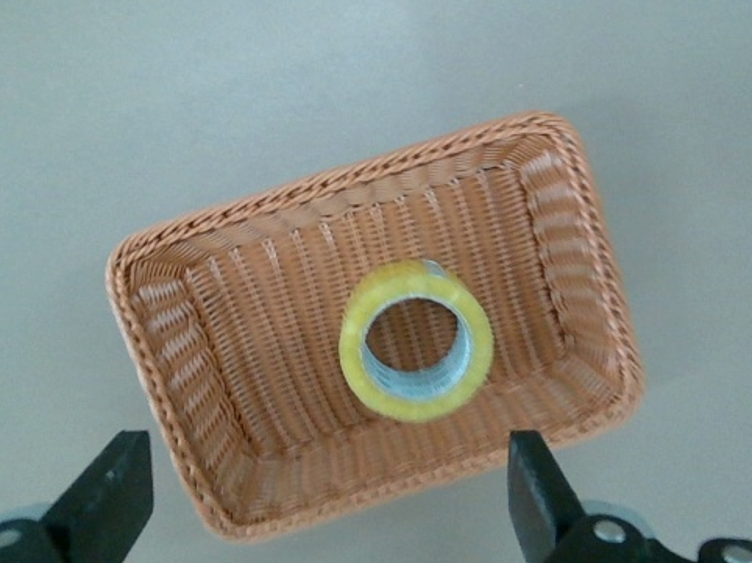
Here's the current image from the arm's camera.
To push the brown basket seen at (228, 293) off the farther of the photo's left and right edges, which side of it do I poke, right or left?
left

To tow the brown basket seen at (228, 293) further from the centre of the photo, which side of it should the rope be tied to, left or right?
left

